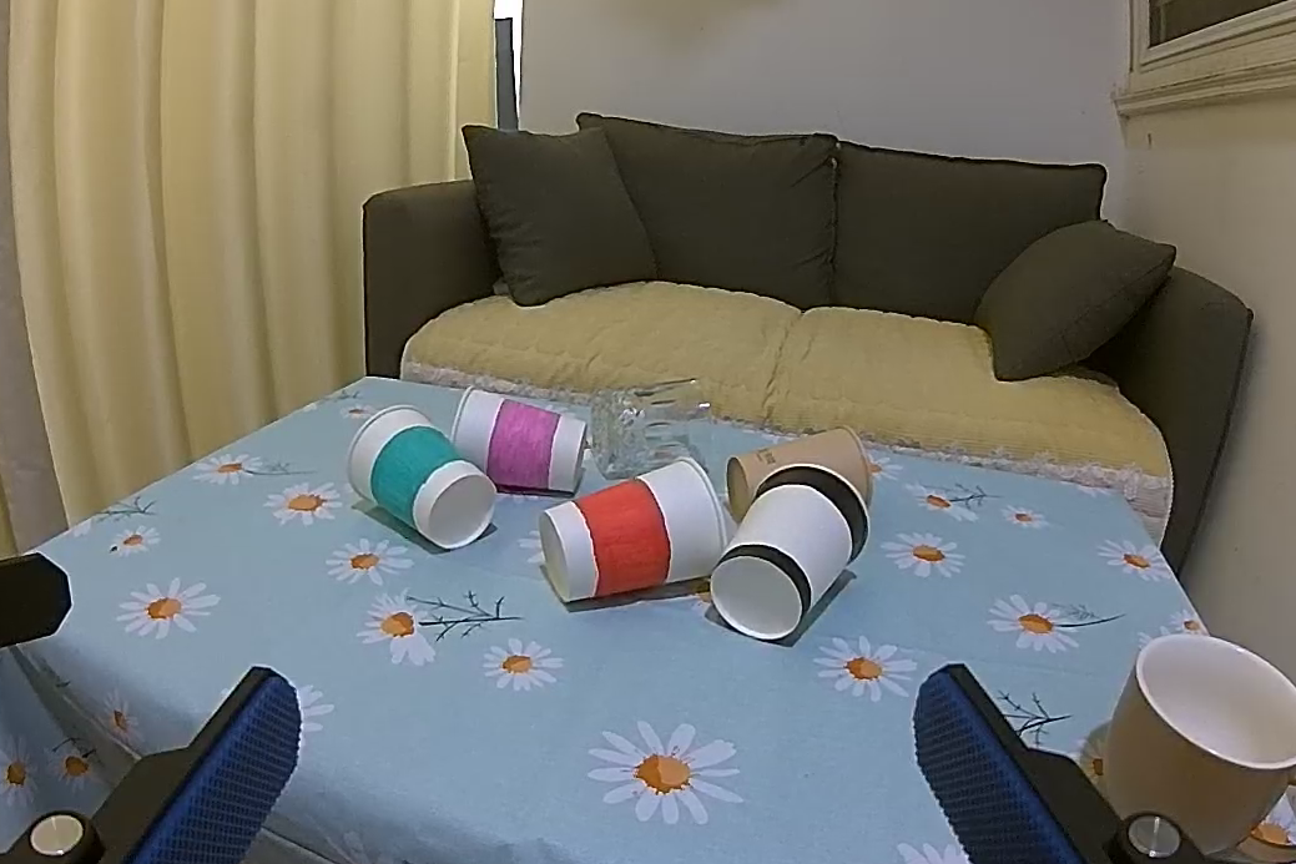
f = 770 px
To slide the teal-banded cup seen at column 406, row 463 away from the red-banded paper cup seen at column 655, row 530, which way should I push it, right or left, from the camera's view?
left
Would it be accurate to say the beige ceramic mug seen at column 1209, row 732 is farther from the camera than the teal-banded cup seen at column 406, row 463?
no
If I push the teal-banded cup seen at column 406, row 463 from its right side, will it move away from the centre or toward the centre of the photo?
away from the centre
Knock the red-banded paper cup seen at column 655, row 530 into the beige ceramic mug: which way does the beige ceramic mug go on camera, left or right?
right
